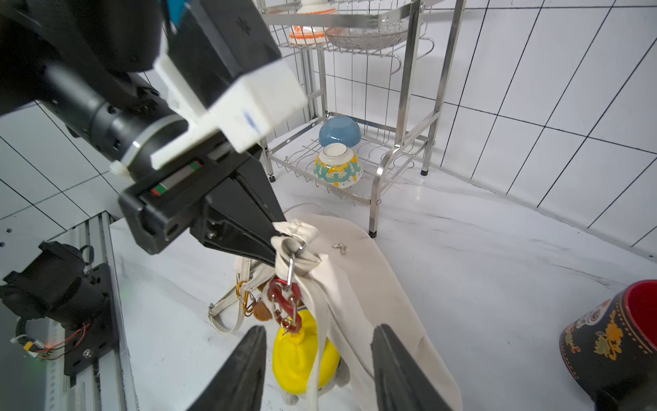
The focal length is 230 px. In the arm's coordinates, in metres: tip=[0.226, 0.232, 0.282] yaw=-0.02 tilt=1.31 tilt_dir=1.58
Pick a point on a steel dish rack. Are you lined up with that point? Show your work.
Steel dish rack: at (373, 23)
Where the gripper would land if lowered vertically: below the image
Offset right in the image ≈ 0.063 m
Offset up in the image ≈ 0.270 m
Image right, in the arm's axes = (cos(yaw), sin(yaw)) = (cos(-0.02), sin(-0.02)) = (1.000, -0.020)
Image up, in the arm's axes = (-sin(yaw), cos(yaw)) = (0.020, 1.000)
Move = offset right × image right + offset up × image up = 0.063 × (1.000, -0.020) + 0.270 × (0.020, 1.000) = (0.068, 0.269) m
Goal = tip + move = (0.226, 0.232) + (0.068, 0.269) = (0.294, 0.501) m
Length of the move = √(0.068² + 0.269²) = 0.277 m
Lined up (within 0.02 m)? 0.277 ≥ 0.02, so no
